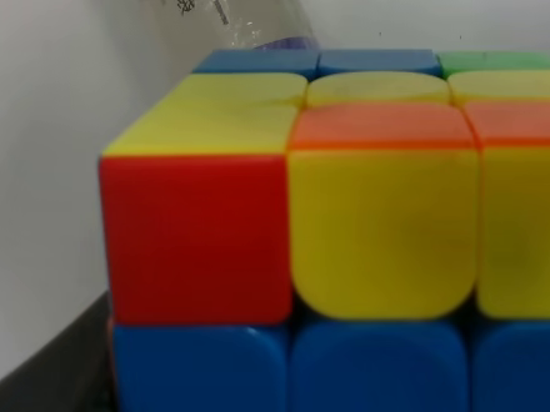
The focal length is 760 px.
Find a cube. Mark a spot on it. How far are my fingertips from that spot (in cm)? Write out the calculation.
Where the fingertips would meet: at (379, 290), depth ≈ 12.0 cm
Cube: at (381, 171), depth ≈ 7.2 cm
Forward = object depth − fingertip depth = 7.2 − 12.0 = -4.8 cm
Right of the fingertips ≈ -0.1 cm
Down from the fingertips ≈ -2.2 cm
Total distance = √(forward² + right² + down²) = √((-4.8)² + (-0.1)² + (-2.2)²) = 5.3 cm
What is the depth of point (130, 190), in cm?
7.2
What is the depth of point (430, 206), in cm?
7.2
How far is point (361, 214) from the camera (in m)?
0.073
